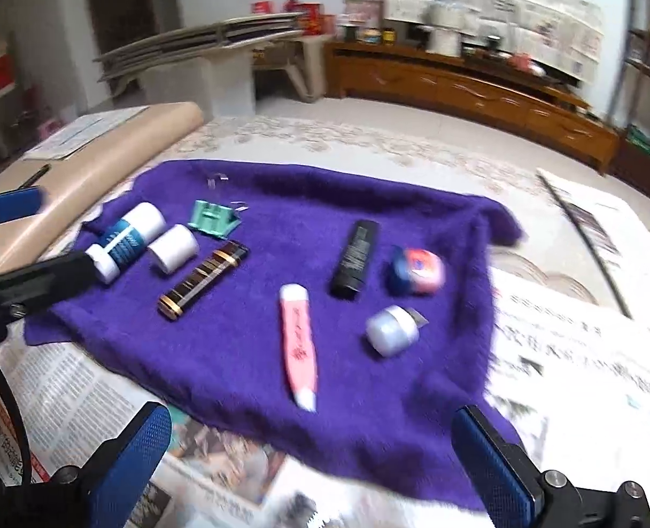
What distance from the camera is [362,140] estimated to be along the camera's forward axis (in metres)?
0.425

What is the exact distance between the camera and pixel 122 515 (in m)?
0.055

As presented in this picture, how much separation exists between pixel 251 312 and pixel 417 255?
12.1 centimetres

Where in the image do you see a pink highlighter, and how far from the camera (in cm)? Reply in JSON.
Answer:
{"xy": [299, 352], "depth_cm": 17.9}

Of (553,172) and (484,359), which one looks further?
(553,172)

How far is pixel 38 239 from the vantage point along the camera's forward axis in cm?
28.4

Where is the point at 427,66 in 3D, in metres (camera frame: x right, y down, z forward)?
(0.586, -1.155, 1.588)

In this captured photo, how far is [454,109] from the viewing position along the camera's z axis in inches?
65.90

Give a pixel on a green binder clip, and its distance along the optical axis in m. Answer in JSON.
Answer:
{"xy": [214, 215], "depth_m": 0.273}

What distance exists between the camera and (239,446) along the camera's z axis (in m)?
0.154

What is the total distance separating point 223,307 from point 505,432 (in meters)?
0.190

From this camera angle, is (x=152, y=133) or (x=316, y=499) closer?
(x=316, y=499)

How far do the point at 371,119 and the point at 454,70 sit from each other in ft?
2.006

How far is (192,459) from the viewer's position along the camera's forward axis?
0.483 ft

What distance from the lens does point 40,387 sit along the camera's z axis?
17.1 cm

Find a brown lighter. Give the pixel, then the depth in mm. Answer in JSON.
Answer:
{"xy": [203, 279], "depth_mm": 226}

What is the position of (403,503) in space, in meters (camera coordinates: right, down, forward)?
(0.042, 0.119, 0.132)

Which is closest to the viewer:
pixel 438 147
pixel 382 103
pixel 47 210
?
pixel 47 210

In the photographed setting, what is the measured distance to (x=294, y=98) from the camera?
1931 mm

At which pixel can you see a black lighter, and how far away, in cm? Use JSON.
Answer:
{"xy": [354, 258], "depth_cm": 23.4}

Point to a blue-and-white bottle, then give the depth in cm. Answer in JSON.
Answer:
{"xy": [124, 241], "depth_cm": 23.7}

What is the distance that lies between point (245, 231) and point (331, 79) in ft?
6.314

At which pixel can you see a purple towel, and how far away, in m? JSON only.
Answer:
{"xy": [225, 358], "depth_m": 0.190}
